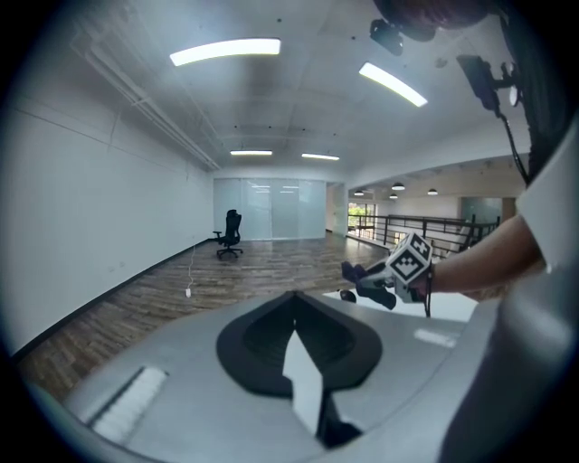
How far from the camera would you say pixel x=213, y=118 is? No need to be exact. 257 centimeters
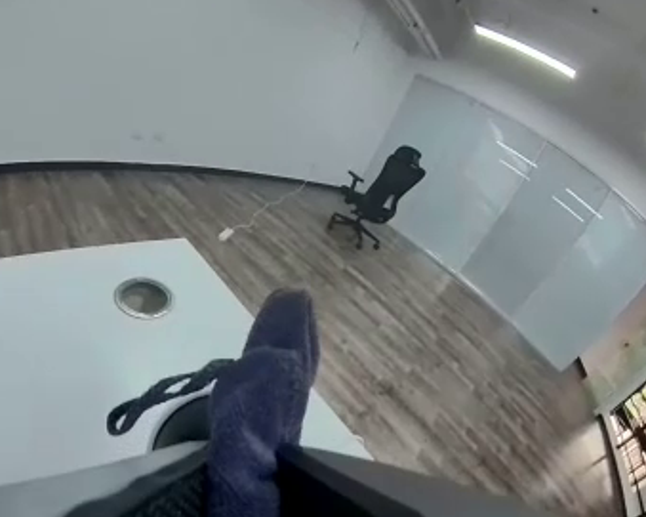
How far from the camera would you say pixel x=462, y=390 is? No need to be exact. 180 centimeters
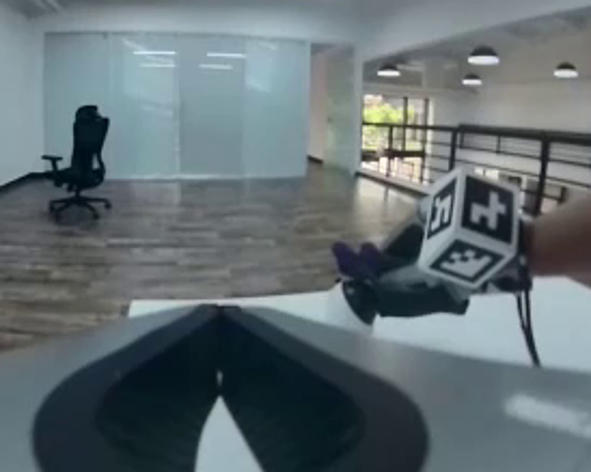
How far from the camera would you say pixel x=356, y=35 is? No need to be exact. 454 centimeters
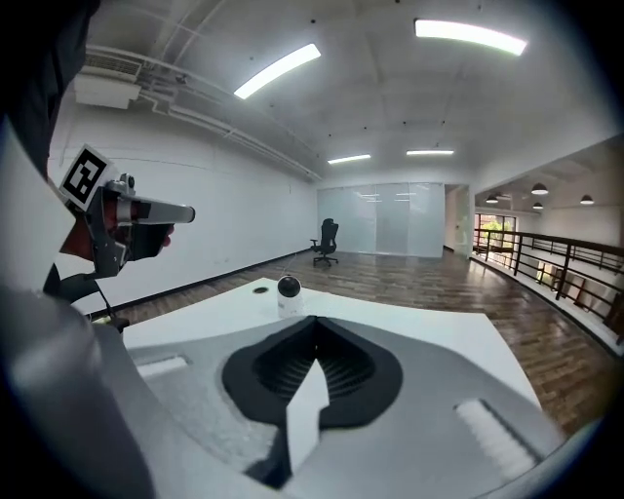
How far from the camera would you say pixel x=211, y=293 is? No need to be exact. 190 centimeters
